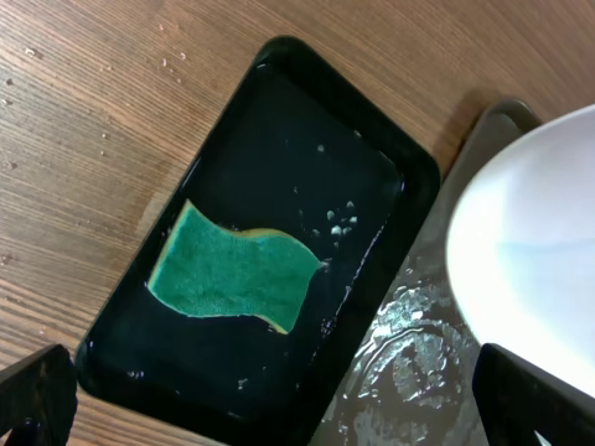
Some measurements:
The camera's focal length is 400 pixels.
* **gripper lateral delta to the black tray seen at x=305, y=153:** right 2.4 centimetres
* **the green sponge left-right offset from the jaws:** left 3.6 centimetres
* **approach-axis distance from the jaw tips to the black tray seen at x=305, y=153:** 25.0 centimetres
